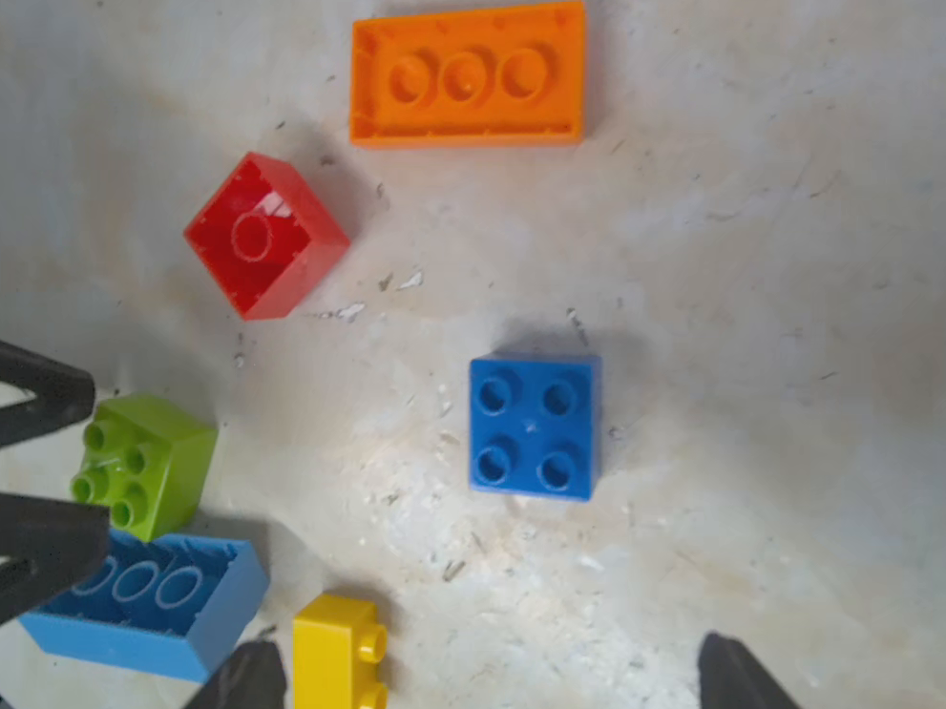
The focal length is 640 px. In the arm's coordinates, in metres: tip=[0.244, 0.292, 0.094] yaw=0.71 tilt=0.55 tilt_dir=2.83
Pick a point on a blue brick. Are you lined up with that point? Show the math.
Blue brick: at (534, 399)
Spot straight below the gripper: (577, 511)
Offset right in the image ≈ -0.011 m
Offset up in the image ≈ 0.025 m
Image right, in the arm's axes = (cos(yaw), sin(yaw)) = (cos(0.71), sin(0.71)) = (0.758, 0.652)
Image up, in the arm's axes = (-sin(yaw), cos(yaw)) = (-0.652, 0.758)
Move = offset right * image right + offset up * image up = -0.011 * (0.758, 0.652) + 0.025 * (-0.652, 0.758) = (-0.025, 0.012) m
Target = tip + move = (0.244, 0.292) + (-0.025, 0.012) = (0.219, 0.304) m
Length of the move = sqrt((-0.025)^2 + 0.012^2) = 0.028 m
Lined up (within 0.02 m)? 0.028 >= 0.02, so no
